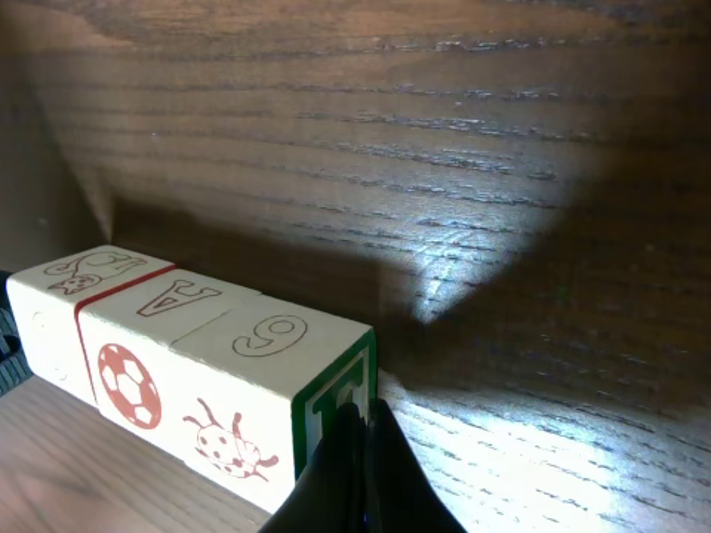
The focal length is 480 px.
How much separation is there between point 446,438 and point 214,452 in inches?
1.90

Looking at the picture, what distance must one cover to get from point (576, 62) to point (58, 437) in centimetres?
24.3

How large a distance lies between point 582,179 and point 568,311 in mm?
22

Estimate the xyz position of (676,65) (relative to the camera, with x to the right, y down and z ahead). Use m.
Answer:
(0.043, -0.027, 0.064)

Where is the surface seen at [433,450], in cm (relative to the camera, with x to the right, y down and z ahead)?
(1.7, 4.1, 10.6)

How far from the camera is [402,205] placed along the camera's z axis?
0.296ft

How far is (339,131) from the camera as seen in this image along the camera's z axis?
0.302ft

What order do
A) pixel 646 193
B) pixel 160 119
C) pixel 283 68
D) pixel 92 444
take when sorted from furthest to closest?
pixel 92 444
pixel 160 119
pixel 283 68
pixel 646 193

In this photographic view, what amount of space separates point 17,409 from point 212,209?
7.49 inches

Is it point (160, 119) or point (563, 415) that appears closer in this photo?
point (563, 415)

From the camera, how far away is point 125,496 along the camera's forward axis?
197mm

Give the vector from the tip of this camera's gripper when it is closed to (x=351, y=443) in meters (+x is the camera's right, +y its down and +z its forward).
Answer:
(0.000, -0.006, -0.019)

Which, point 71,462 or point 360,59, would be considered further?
point 71,462

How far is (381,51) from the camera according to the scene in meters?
0.083

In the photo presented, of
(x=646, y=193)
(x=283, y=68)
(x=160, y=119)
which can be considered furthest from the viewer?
(x=160, y=119)

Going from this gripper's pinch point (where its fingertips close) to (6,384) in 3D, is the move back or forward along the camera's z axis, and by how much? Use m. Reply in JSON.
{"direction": "forward", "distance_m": 0.041}

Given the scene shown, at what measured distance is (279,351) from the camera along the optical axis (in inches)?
3.67

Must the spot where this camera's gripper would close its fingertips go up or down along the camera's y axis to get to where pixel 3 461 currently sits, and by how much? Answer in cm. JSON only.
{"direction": "down", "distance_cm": 7.5}

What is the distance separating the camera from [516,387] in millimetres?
90

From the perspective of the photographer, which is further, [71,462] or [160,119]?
[71,462]

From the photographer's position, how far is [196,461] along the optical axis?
10.1cm

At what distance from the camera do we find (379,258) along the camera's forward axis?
9.7cm

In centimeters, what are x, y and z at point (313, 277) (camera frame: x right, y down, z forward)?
(-0.9, 0.2, 10.7)

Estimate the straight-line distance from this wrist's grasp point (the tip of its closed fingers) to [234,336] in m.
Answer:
0.031

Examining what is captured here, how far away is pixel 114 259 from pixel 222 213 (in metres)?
0.041

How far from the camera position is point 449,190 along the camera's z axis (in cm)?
8.5

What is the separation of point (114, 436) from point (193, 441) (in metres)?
0.107
